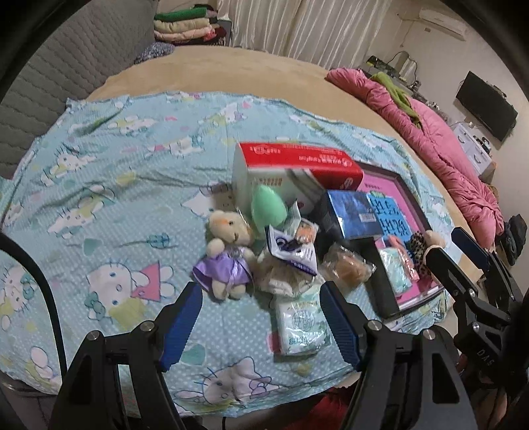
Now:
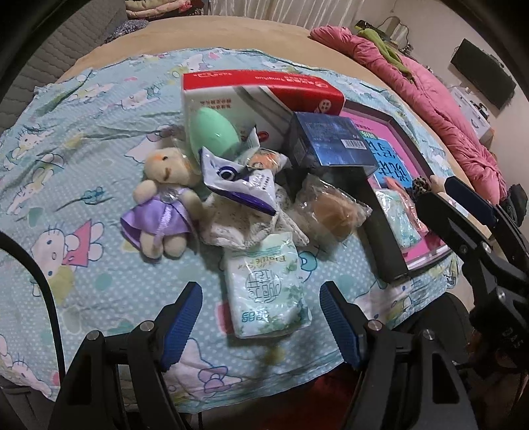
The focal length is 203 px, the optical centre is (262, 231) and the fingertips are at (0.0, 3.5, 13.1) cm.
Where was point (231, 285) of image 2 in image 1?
[282, 320]
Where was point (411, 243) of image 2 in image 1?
[403, 289]
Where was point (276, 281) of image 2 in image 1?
[312, 318]
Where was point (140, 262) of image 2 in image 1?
[208, 301]
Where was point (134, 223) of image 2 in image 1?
[206, 272]
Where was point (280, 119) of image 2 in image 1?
[314, 193]
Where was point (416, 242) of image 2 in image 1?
[408, 288]
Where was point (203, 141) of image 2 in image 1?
[264, 216]
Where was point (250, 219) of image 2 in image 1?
[295, 276]
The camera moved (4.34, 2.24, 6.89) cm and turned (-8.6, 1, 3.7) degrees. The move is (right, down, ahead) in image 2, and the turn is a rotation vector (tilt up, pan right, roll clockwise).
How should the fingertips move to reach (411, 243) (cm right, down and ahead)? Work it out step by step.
Same point in image 1: (403, 289)
Lens distortion: too large to triangulate
Depth by eye ≈ 17.6 cm
Right of the camera ≈ 16.0 cm
Down from the camera ≈ 1.3 cm
Offset = (right, down, depth) - fingertips = (16.0, 1.3, 17.6) - (0.0, 3.5, 13.1) = (16.0, -2.2, 4.5) cm
Between the fingers? no
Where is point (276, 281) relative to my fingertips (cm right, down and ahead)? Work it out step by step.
Same point in image 1: (312, 318)
Lens distortion: too large to triangulate
Depth by eye ≈ 13.8 cm
Right of the camera = (x - centre x) · depth / focal length = (276 - 262) · 13.8 / 203 = 1.0 cm
Down from the camera = (y - centre y) · depth / focal length = (281 - 231) · 13.8 / 203 = 3.4 cm
Offset = (right, down, depth) - fingertips = (1.0, 3.4, 13.8) - (0.0, 3.5, 13.1) = (1.0, -0.1, 0.7) cm
Between the fingers? maybe
